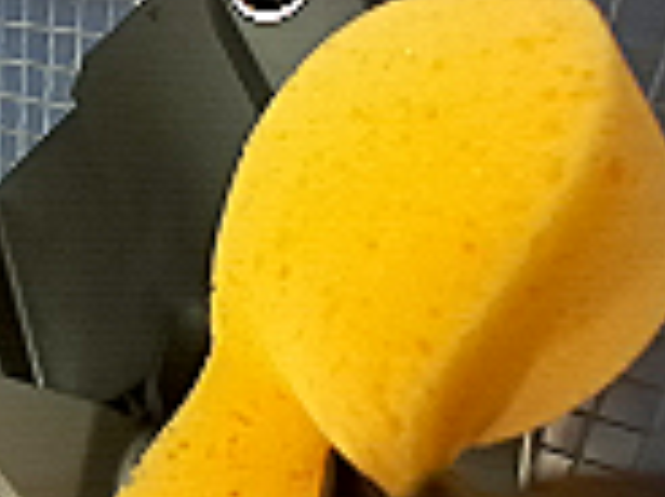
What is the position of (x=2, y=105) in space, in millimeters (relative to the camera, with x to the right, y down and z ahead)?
(-512, -223, 689)

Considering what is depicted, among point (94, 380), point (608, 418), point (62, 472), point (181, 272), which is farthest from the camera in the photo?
point (608, 418)

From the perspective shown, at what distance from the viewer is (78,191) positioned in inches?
14.59

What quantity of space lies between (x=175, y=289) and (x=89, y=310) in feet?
0.397

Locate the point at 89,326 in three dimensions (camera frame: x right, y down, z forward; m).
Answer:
(-0.198, 0.064, 0.366)

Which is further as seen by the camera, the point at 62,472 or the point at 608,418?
the point at 608,418

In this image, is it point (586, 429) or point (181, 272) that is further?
point (586, 429)

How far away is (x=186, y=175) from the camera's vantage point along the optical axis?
0.277 m

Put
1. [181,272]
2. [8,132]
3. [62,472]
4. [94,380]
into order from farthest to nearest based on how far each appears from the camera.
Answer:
[8,132] > [94,380] > [181,272] > [62,472]

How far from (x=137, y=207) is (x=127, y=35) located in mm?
107

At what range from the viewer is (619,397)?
1.674 ft

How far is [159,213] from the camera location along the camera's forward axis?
289mm

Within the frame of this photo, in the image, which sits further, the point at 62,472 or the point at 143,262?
the point at 143,262

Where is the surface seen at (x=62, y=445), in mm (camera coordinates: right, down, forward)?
(-142, 104, 234)

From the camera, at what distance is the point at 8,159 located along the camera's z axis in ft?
2.309

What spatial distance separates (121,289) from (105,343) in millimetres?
54

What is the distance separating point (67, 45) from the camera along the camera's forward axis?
2.054 ft

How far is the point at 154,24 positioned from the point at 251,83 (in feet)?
0.251

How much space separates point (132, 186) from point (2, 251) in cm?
22.1

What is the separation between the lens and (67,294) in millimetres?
376

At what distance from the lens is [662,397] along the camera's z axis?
500mm

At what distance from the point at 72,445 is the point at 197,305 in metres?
0.102

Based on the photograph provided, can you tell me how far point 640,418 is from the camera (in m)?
0.509
